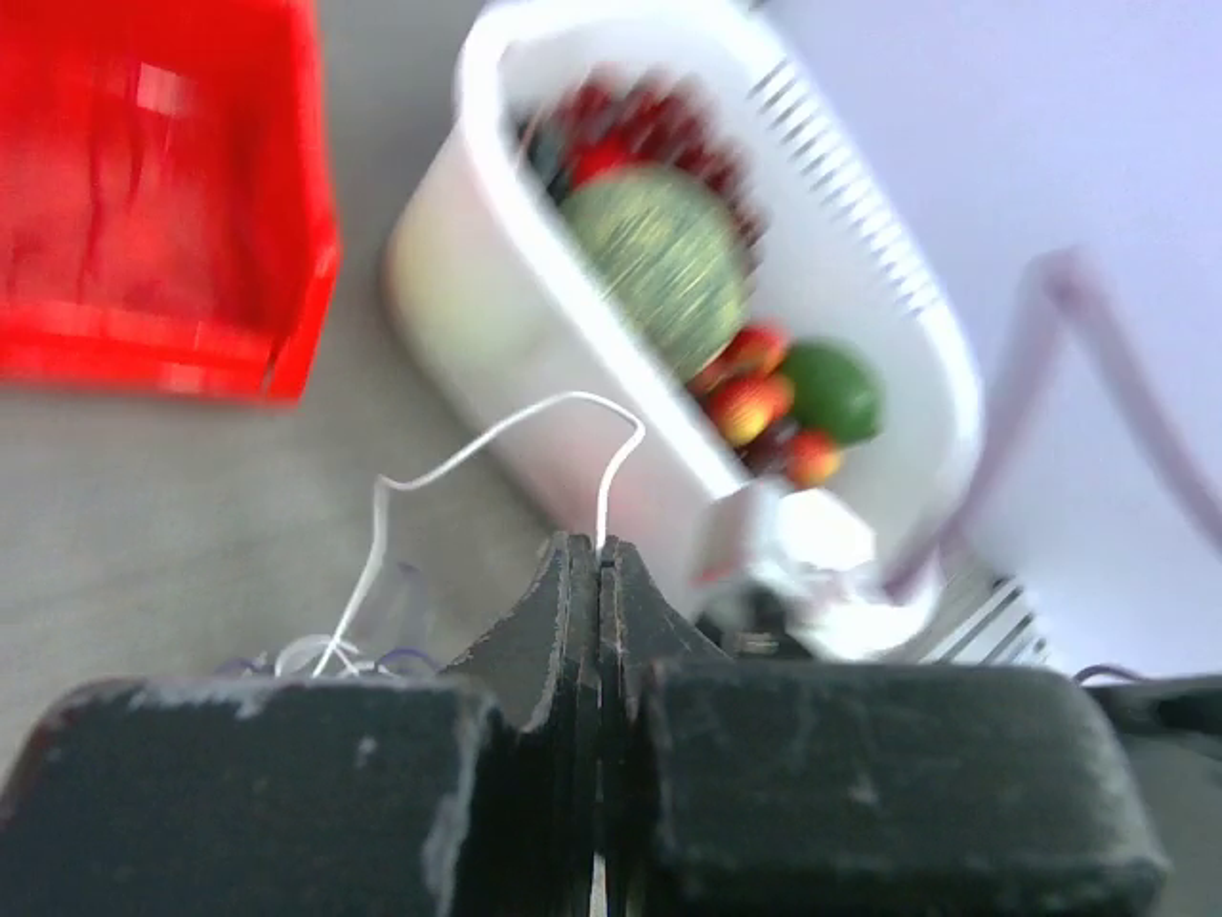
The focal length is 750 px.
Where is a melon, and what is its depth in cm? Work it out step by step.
Pixel: (655, 234)
Edge pixels: (615, 173), (728, 343)
Size in pixels = sqrt((728 - 615)^2 + (343 - 173)^2) = 204 px
Physical size: about 10.7 cm
Depth = focal length * physical size / size in pixels = 750 * 10.7 / 204 = 39.3 cm
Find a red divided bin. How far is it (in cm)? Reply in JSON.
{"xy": [172, 243], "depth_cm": 33.1}
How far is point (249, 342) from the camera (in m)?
0.295
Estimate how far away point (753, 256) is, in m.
0.500
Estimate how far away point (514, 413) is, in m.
0.365
